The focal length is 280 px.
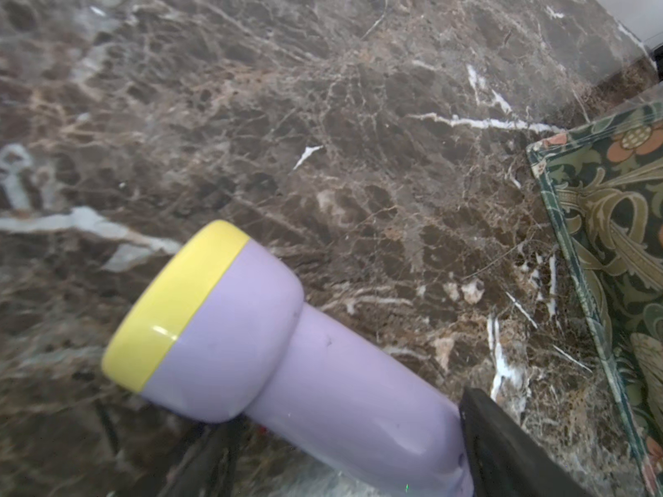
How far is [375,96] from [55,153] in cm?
13.3

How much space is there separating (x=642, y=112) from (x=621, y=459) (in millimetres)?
201

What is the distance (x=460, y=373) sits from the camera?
0.14m

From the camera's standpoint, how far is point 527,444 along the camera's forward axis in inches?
2.58

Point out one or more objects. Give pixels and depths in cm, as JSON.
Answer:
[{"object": "lilac flashlight", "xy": [300, 365], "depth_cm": 7.5}, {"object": "floral-patterned cloth", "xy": [645, 215], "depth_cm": 14.1}, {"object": "dark marble table", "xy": [344, 129], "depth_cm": 13.8}]

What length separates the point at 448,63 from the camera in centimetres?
17.4

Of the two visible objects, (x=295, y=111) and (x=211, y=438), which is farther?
(x=295, y=111)

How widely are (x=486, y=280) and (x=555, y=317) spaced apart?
6.1 cm

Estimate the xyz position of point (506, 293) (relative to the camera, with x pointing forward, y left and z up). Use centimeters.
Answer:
(15.6, -10.3, -2.5)

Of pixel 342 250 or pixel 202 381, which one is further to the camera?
pixel 342 250

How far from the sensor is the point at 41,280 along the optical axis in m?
0.09

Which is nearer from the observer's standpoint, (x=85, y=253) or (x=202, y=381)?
(x=202, y=381)

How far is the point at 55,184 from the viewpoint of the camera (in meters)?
0.10

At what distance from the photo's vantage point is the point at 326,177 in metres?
0.13

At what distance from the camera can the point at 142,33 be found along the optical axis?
0.372 ft

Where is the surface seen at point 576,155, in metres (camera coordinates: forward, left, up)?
(0.173, -0.163, 0.058)

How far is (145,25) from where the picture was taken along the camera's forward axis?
0.11 m

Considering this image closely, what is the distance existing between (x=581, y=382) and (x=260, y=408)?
0.20 m
